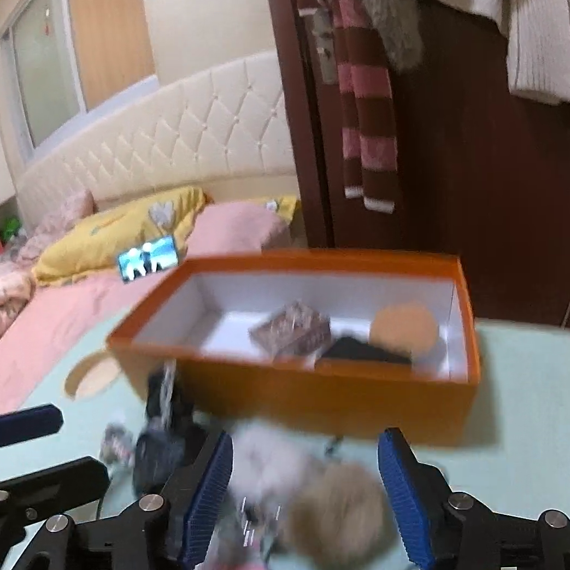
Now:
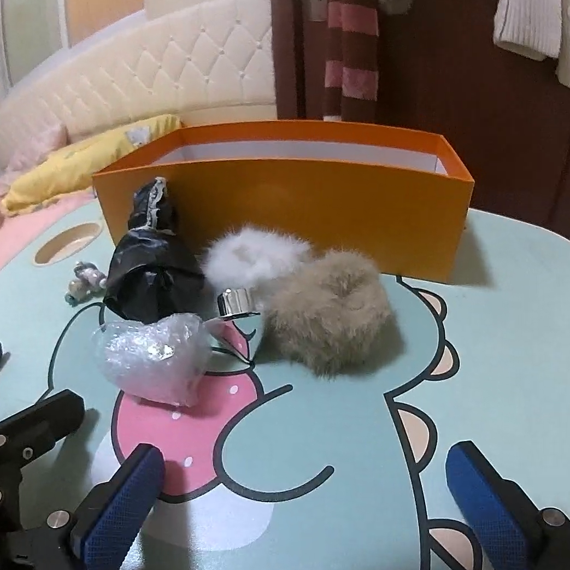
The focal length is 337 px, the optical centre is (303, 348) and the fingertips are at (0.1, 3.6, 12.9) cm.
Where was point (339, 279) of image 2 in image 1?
[338, 503]
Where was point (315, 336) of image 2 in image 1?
[317, 546]
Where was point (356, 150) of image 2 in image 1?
[372, 284]
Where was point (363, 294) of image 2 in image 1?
[359, 515]
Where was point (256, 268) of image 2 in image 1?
[265, 476]
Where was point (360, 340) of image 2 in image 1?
[355, 554]
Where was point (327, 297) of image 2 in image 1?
[327, 519]
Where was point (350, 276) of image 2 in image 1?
[348, 497]
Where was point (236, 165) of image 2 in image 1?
[244, 369]
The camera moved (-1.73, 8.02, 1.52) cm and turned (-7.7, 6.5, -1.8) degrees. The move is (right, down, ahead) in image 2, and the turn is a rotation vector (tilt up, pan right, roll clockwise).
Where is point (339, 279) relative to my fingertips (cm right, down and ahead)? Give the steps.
In image 1: (338, 503)
Lens distortion: too large to triangulate
Estimated depth ≈ 13.8 cm
Right of the camera = (x - centre x) · depth / focal length = (339 - 303) · 13.8 / 337 = 1.5 cm
Down from the camera = (y - centre y) · depth / focal length = (279 - 348) · 13.8 / 337 = -2.8 cm
From the fingertips = (right, down, depth) - fingertips = (1.5, -2.8, 13.8) - (0.1, 3.6, 12.9) = (1.4, -6.4, 0.9) cm
Is that point where the fingertips would close? no
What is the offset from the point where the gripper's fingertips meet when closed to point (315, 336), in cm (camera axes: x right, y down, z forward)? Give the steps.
In image 1: (317, 546)
Lens distortion: too large to triangulate
Estimated depth ≈ 13.0 cm
Right of the camera = (x - centre x) · depth / focal length = (315 - 303) · 13.0 / 337 = 0.5 cm
Down from the camera = (y - centre y) · depth / focal length = (336 - 348) · 13.0 / 337 = -0.5 cm
From the fingertips = (right, down, depth) - fingertips = (0.5, -0.5, 13.0) - (0.1, 3.6, 12.9) = (0.4, -4.1, 0.1) cm
Is that point where the fingertips would close? no
